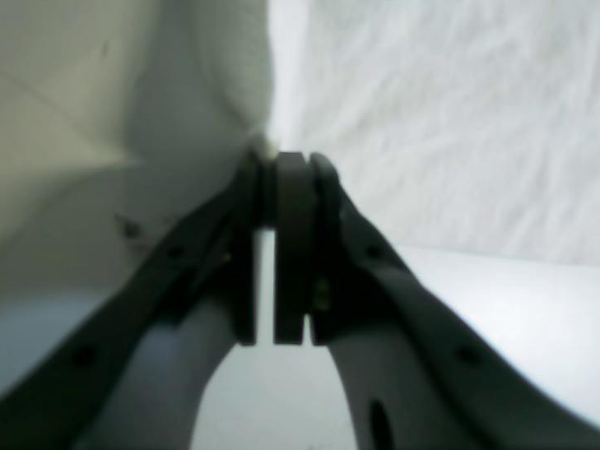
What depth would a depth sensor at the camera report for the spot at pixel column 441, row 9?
~14.7 cm.

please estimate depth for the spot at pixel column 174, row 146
~10.6 cm.

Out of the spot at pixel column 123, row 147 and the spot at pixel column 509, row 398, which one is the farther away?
The spot at pixel column 123, row 147.

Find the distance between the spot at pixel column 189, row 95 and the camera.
~10.6 cm.

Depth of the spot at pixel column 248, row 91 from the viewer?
~11.4 cm.

